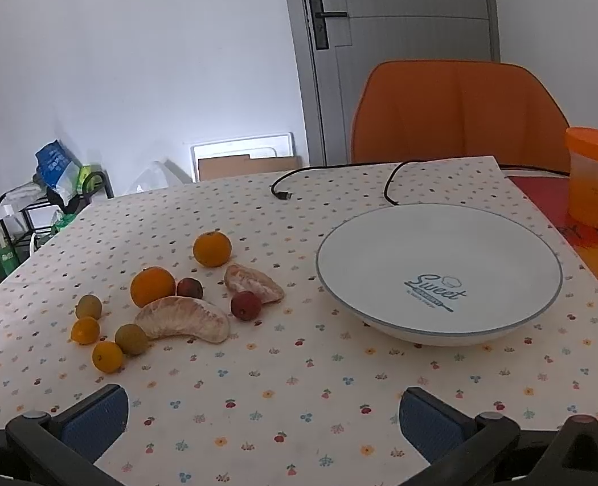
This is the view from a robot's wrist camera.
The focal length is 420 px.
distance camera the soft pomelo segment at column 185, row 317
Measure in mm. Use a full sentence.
The range from the camera to the soft pomelo segment at column 185, row 317 is 337 millimetres.
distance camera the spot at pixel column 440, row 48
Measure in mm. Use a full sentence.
The range from the camera to the spot at pixel column 440, row 48 is 1613 millimetres.
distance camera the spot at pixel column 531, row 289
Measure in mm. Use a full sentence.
The range from the camera to the spot at pixel column 531, row 289 is 306 millimetres.
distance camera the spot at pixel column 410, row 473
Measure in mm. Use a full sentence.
The range from the camera to the spot at pixel column 410, row 473 is 205 millimetres.
